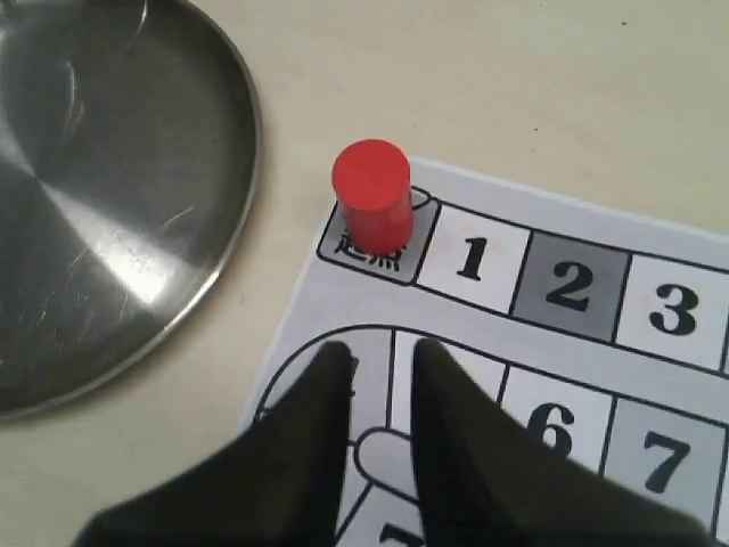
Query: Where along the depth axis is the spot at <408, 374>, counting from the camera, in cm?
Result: 25.9 cm
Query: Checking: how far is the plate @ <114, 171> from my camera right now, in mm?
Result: 312 mm
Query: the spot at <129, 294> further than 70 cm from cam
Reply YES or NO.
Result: NO
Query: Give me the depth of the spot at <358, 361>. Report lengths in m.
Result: 0.264 m
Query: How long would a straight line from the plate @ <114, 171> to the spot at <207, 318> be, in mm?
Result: 103 mm
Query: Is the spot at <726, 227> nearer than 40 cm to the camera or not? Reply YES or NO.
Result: YES
